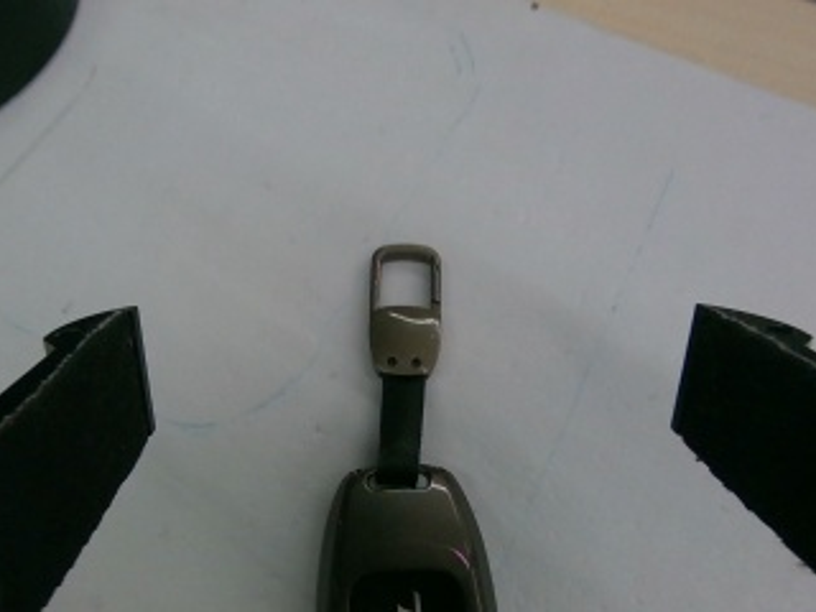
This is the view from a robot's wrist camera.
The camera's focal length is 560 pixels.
<question>If this image were a map with north pointing down, which of the silver metal clasp or the car key at (401, 549) would lie further north?</question>
<answer>the car key</answer>
<question>If the photo were read like a map with north at the top, which of the silver metal clasp or the car key at (401, 549) would be further south?</question>
<answer>the car key</answer>
